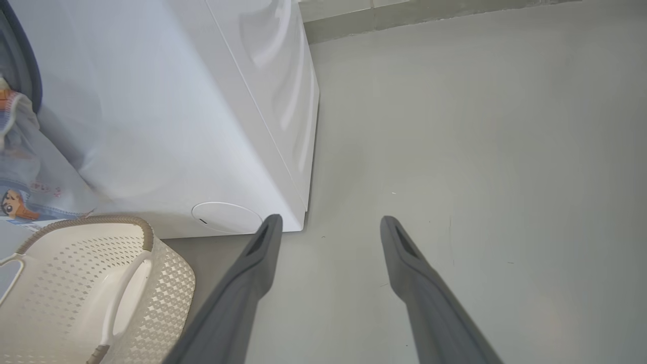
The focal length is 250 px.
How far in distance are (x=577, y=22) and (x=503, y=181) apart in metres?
0.583

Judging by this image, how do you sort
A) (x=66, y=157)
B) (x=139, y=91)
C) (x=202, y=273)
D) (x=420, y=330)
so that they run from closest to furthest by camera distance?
(x=420, y=330) → (x=139, y=91) → (x=66, y=157) → (x=202, y=273)

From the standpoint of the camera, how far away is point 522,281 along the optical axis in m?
0.308

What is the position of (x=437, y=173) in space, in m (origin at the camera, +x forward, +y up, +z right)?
(0.431, 0.014, 0.194)

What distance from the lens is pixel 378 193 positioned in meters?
0.434

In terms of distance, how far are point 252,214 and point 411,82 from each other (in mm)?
482

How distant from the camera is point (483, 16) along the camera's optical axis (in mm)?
697

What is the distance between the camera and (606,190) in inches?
13.65

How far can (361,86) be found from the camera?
0.625 meters

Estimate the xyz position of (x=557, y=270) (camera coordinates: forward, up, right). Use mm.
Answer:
(306, -112, 294)

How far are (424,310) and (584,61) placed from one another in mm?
756

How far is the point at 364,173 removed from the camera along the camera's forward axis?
46.6 centimetres

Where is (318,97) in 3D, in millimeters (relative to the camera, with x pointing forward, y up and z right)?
(596, 203, -16)

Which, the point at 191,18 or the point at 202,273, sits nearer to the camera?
the point at 191,18

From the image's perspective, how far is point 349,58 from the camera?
2.352 feet

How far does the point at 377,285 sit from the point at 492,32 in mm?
724

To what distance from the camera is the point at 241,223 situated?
38.4 centimetres

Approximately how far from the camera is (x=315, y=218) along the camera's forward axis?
431mm

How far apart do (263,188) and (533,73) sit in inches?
24.33

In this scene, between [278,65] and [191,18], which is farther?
[278,65]

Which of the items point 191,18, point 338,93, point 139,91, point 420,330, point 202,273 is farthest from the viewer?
point 338,93

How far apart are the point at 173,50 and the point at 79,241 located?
1.433 feet

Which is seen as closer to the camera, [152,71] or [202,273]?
[152,71]
